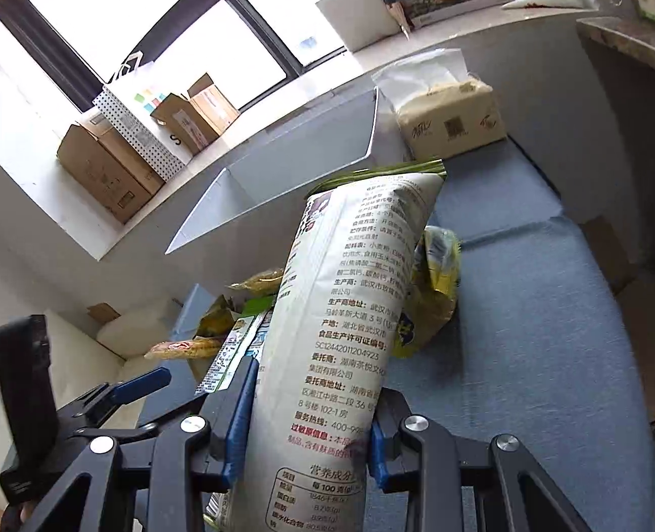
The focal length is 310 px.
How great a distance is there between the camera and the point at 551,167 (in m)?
0.464

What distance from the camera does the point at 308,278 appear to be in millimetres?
105

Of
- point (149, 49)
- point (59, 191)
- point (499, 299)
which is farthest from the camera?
point (149, 49)

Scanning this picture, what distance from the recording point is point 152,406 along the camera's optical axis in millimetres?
366

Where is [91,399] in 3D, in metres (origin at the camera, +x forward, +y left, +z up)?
(0.186, 0.196, -0.109)

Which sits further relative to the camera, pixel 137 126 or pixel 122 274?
pixel 122 274

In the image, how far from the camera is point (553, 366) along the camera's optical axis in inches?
6.38

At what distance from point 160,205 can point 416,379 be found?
2.229 feet

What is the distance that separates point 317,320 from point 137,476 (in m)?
0.070

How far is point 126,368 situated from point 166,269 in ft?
2.101

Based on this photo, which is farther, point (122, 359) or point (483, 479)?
point (122, 359)

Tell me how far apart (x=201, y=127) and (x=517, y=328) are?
3.083 feet

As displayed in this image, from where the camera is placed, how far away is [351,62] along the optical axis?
22.67 inches

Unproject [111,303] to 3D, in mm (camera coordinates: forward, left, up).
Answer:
(1037, 870, -141)

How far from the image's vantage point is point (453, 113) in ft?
1.081

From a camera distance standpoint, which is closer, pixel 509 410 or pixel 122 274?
pixel 509 410

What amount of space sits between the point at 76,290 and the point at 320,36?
137.5cm

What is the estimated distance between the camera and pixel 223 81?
37.31 inches

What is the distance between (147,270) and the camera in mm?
845

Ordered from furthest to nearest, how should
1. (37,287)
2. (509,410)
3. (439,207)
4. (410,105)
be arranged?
(37,287) > (410,105) > (439,207) > (509,410)

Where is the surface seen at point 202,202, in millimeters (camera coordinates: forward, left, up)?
(434, 185, 98)

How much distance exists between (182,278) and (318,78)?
661mm

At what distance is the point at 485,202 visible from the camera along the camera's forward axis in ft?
0.958
